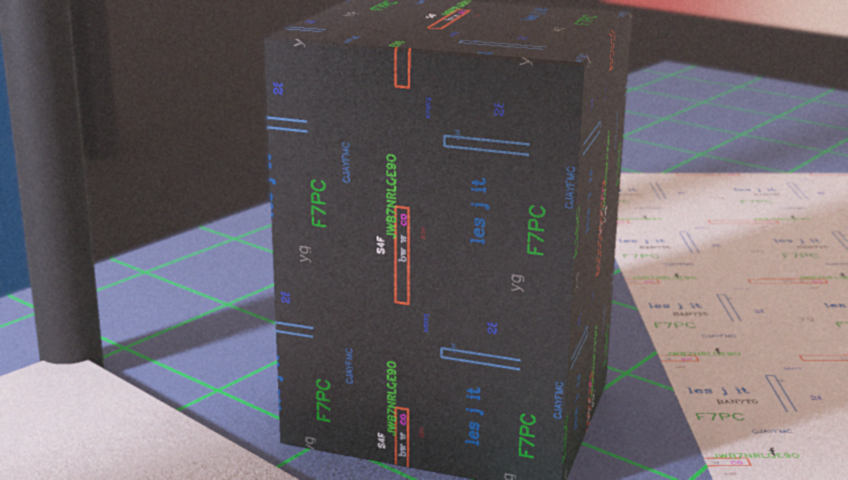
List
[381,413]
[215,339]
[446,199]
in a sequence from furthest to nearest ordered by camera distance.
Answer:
[215,339] → [381,413] → [446,199]

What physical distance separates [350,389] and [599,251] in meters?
0.081

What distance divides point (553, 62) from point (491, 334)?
76 millimetres

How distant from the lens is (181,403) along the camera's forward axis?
1.274 ft

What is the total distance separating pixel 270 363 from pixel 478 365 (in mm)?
104

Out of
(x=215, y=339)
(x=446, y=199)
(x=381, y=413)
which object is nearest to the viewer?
(x=446, y=199)

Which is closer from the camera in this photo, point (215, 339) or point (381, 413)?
point (381, 413)

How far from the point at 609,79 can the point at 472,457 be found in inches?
4.37

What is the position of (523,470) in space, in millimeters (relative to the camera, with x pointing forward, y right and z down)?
(341, 28, 64)

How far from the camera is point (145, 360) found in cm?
41.5

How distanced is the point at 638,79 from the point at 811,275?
31.8 cm

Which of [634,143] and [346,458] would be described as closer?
[346,458]

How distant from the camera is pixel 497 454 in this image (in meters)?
0.342

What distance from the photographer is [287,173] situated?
332 millimetres

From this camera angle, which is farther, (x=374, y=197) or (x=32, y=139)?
(x=32, y=139)

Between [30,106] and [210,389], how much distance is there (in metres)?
0.105

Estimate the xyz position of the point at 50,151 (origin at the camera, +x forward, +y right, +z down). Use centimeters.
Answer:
(37.0, -11.2, -2.7)

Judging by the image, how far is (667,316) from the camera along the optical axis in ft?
1.479

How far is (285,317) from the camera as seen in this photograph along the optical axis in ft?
1.144

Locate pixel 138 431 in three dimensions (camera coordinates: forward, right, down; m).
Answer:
(0.357, -0.083, 0.055)

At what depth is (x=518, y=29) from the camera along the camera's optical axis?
33.2 centimetres

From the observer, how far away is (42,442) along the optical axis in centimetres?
35.1

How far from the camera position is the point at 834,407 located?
38.9cm
